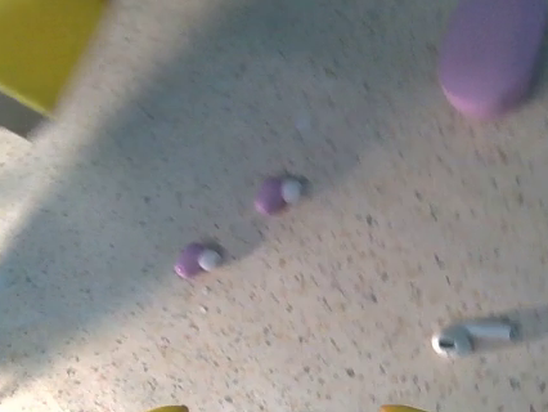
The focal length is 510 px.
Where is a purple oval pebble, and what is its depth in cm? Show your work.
Location: (493, 43)
Edge pixels: (445, 36), (539, 56)
Size in pixels = √((539 − 445)² + (56 − 36)²) = 96 px
True size ≈ 4.1 cm
Depth = focal length × true size / size in pixels = 510 × 4.1 / 96 = 21.8 cm
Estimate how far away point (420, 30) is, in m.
0.260
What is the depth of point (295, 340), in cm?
25.7
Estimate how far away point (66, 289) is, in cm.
35.2
